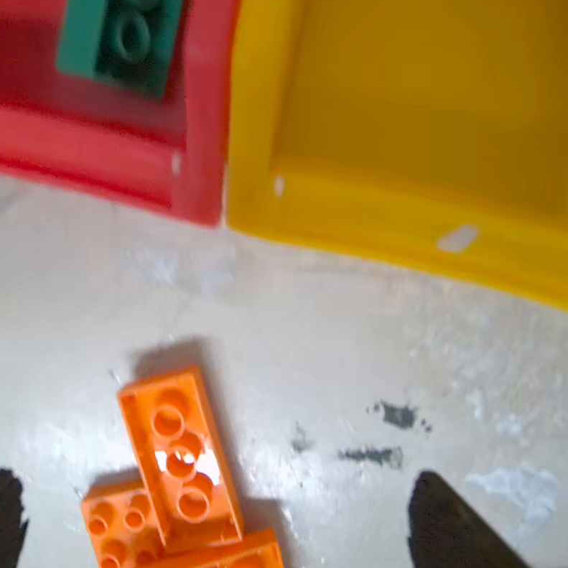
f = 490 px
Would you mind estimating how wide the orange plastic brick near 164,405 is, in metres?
0.032 metres
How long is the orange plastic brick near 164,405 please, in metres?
0.064 metres
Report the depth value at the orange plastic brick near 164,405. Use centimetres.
18.2 centimetres
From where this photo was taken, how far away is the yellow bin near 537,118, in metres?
0.161 metres
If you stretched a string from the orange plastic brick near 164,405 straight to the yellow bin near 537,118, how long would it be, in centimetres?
16.0 centimetres
